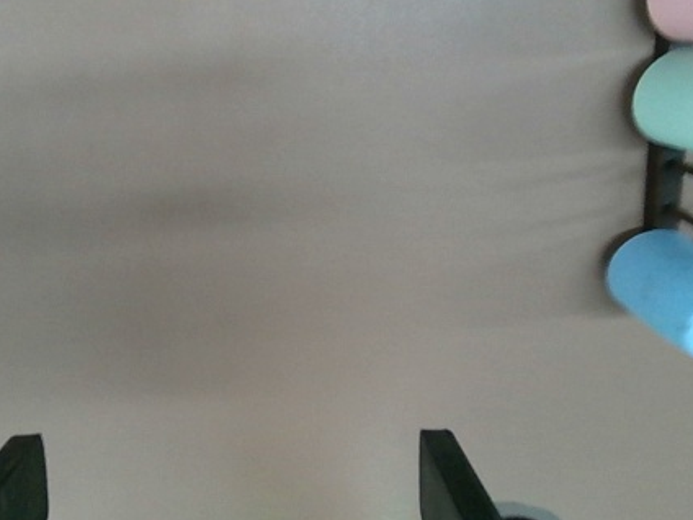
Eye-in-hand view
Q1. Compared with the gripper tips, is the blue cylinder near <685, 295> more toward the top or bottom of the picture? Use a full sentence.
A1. The blue cylinder near <685, 295> is closer to the top edge than the gripper tips.

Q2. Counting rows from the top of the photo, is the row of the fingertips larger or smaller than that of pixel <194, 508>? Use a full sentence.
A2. The row number is smaller for the fingertips.

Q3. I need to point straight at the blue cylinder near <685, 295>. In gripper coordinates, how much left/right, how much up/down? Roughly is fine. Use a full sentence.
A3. In the gripper's frame, pointing the fingers straight at the blue cylinder near <685, 295> calls for a shift of 0.32 m to the right and 0.04 m down.

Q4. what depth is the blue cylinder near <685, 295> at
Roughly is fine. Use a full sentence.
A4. The distance between the camera and the blue cylinder near <685, 295> comes out to 0.46 m.

